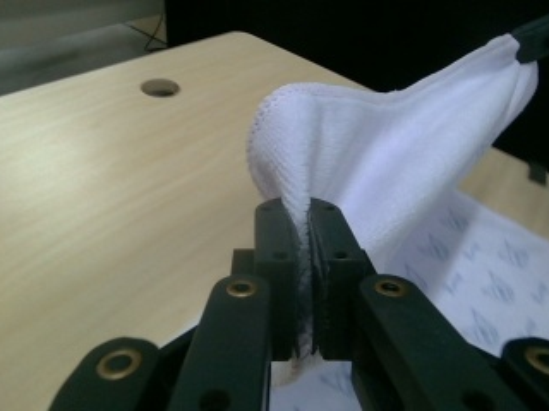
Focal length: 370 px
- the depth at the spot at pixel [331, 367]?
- 25.3 cm
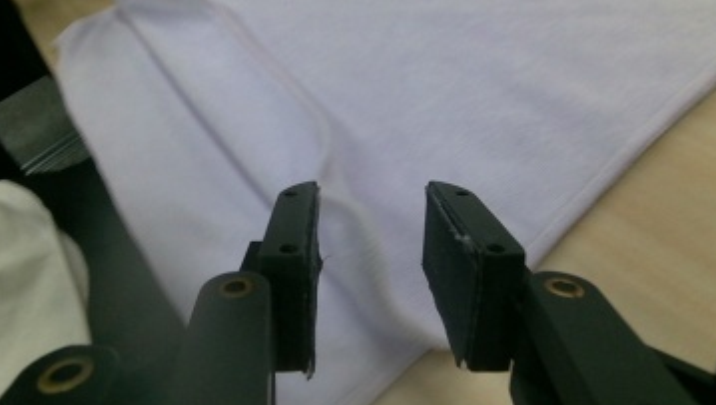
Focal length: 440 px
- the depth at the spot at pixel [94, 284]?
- 26.1 cm
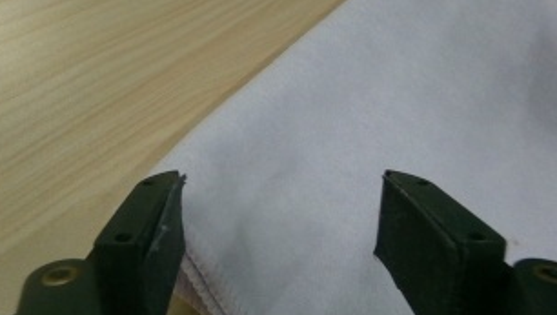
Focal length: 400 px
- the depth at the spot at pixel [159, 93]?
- 17.2 cm
